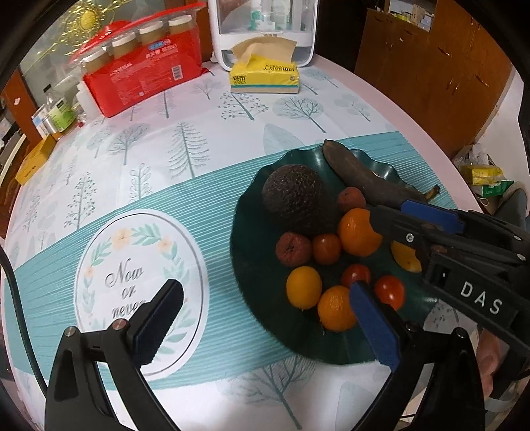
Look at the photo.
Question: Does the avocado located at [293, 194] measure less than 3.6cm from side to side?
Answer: no

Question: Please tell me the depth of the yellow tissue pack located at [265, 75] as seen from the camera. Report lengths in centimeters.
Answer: 30.9cm

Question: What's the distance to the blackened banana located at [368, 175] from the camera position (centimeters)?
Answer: 20.2cm

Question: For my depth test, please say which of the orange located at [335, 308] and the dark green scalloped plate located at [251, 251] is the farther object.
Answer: the dark green scalloped plate

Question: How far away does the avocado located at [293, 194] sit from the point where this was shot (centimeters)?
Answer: 16.4cm

